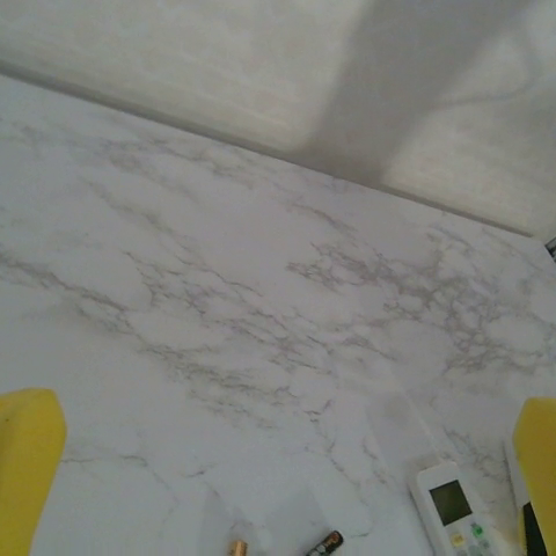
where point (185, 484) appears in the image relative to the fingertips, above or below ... Below.
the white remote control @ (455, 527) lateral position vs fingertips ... Right: 13 centimeters.
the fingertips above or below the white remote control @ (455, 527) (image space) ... Above.
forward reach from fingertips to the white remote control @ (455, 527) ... 14 centimeters.
